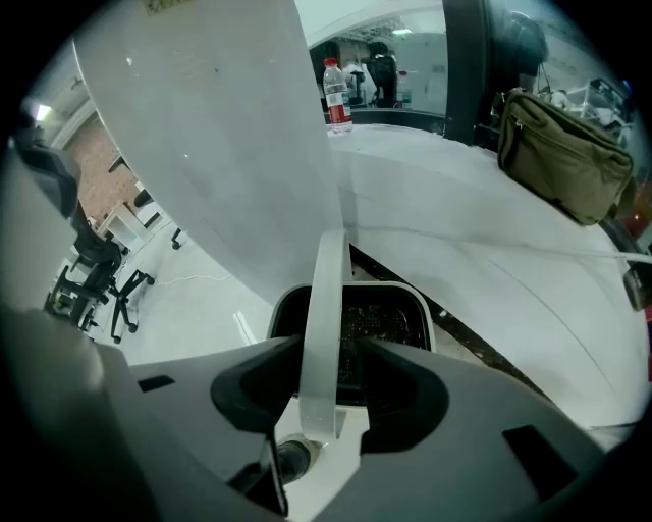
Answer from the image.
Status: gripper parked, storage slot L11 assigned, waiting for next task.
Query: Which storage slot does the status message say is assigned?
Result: The assigned storage slot is L11.
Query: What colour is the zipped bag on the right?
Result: The bag is olive green.
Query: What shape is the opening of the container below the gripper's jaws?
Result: Rectangular with rounded corners
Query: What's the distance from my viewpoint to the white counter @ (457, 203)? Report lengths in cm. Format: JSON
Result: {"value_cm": 18.1}
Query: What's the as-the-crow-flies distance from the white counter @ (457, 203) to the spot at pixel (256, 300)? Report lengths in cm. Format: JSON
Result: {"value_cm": 61.0}
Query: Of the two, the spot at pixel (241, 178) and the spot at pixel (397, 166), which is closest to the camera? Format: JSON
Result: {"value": "spot at pixel (241, 178)"}
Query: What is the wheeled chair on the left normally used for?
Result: It is normally used for sitting on, such as at a desk.
